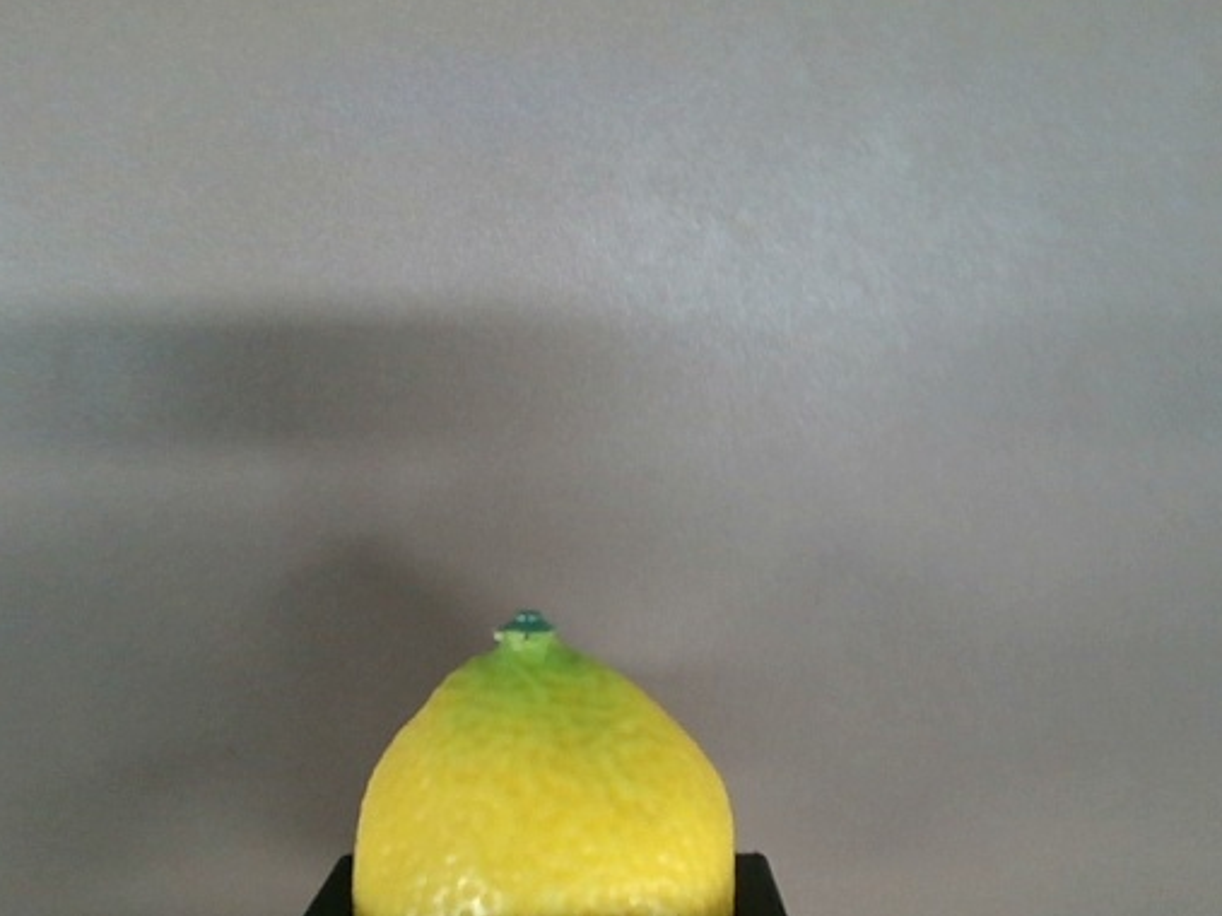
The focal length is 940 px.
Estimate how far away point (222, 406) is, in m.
0.210
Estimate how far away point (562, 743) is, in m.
0.127
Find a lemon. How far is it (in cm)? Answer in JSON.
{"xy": [543, 847], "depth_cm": 11.9}
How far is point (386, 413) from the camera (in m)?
0.212
